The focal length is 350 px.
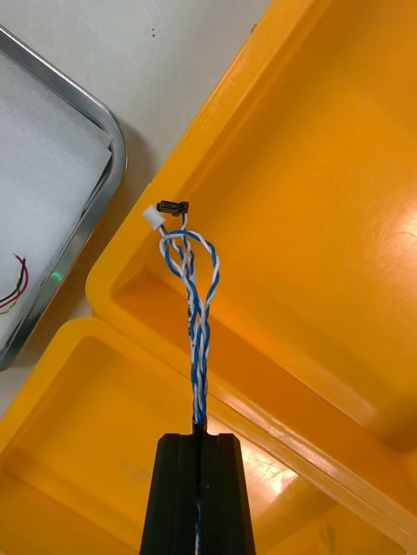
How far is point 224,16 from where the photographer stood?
8.69 inches

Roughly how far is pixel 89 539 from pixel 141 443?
15.2cm

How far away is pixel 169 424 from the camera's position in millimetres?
335

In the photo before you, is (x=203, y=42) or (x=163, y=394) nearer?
(x=203, y=42)

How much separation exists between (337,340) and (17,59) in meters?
0.305

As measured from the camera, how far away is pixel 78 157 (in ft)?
0.825

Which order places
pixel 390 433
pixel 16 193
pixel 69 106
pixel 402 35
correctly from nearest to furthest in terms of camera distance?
pixel 402 35
pixel 69 106
pixel 16 193
pixel 390 433

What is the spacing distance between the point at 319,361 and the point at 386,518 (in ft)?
0.406

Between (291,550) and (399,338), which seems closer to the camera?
(399,338)

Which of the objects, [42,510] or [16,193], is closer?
[16,193]

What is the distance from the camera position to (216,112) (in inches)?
7.05

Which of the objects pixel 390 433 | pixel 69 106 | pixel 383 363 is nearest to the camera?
pixel 69 106

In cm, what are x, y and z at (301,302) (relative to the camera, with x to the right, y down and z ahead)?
(7.5, 2.0, 27.9)

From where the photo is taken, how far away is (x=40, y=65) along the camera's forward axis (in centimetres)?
20.6

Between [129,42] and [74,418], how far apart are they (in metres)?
0.335

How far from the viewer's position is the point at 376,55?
0.219 m

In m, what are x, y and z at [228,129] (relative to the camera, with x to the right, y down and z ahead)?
(0.011, -0.081, 0.188)

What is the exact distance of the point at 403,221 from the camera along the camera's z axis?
0.824ft

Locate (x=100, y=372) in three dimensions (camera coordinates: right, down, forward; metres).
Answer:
(-0.102, 0.090, 0.322)

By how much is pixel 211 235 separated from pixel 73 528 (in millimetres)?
372

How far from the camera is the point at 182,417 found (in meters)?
0.330

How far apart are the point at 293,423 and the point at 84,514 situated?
30.1cm

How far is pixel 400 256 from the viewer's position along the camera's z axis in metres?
0.260
